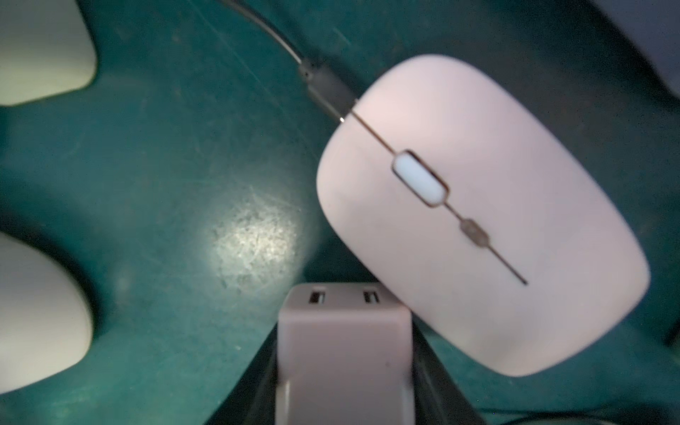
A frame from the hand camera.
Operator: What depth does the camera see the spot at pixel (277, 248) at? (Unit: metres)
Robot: 0.095 metres
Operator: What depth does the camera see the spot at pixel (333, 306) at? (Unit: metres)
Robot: 0.075 metres
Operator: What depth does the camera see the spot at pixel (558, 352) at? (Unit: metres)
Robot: 0.075 metres
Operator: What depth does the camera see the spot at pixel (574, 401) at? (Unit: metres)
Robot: 0.111 metres
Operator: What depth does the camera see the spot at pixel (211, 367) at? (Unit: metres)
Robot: 0.113 metres
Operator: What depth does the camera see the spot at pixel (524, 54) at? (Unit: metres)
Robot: 0.074 metres
